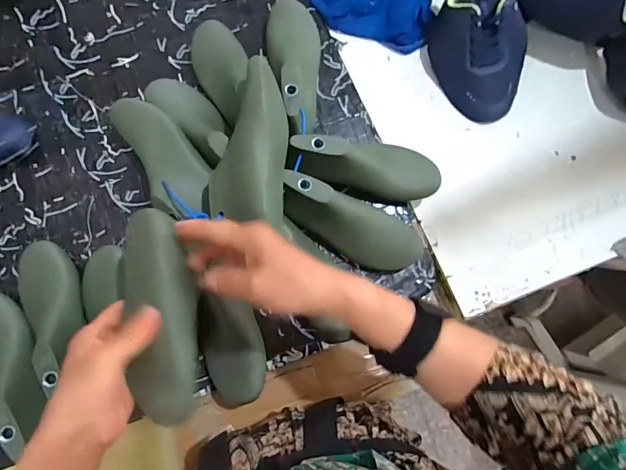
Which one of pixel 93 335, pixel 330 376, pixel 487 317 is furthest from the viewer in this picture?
pixel 487 317

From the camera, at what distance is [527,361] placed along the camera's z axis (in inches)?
12.48

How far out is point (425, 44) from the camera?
60.2 cm

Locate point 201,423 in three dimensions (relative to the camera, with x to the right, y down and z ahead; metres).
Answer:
(-0.133, 0.222, 0.487)

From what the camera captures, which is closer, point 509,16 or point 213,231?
point 213,231

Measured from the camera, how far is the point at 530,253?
0.567 metres

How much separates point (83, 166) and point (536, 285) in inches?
23.19

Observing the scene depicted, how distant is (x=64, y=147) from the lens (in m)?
0.511

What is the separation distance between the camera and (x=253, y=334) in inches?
18.25

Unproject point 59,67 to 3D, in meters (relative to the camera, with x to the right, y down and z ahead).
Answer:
(-0.339, -0.223, 0.528)

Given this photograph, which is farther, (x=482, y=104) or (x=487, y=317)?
(x=487, y=317)

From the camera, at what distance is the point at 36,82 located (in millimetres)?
522

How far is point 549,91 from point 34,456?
70.5 cm

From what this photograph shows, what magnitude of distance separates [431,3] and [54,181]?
58.2 cm

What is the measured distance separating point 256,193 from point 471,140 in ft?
1.082

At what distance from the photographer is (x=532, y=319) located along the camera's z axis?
1312 millimetres

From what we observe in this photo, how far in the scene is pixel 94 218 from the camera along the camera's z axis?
499mm

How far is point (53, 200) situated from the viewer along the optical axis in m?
0.495

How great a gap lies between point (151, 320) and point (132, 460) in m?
0.241

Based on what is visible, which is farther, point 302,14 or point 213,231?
point 302,14

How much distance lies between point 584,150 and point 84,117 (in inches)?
26.40

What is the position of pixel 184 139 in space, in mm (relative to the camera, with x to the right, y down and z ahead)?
(-149, -110, 468)

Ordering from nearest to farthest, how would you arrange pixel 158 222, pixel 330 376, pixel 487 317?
pixel 158 222 < pixel 330 376 < pixel 487 317
